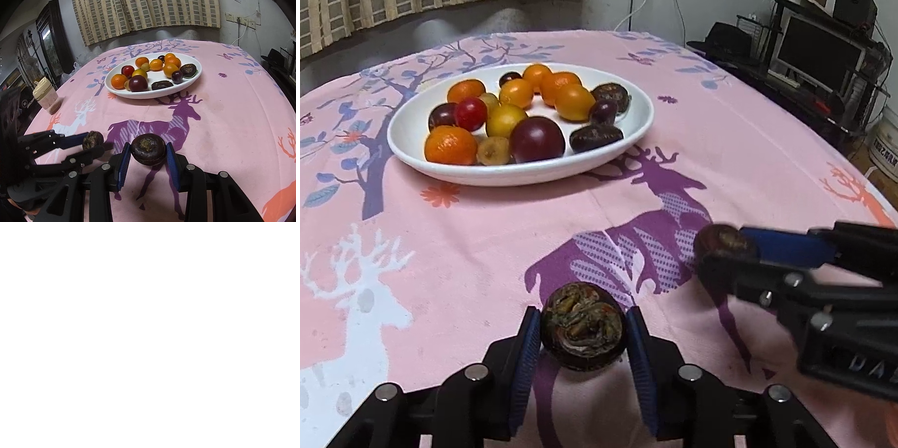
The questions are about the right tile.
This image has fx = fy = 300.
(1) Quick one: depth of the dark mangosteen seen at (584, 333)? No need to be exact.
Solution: It's 11 cm away.
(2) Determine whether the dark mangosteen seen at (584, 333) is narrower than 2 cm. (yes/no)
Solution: no
